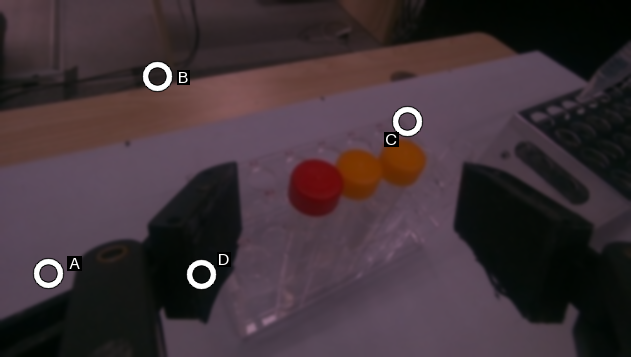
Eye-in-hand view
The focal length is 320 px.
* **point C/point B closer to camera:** point C
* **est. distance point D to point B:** 1619 millimetres
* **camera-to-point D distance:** 71 millimetres
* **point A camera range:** 209 millimetres
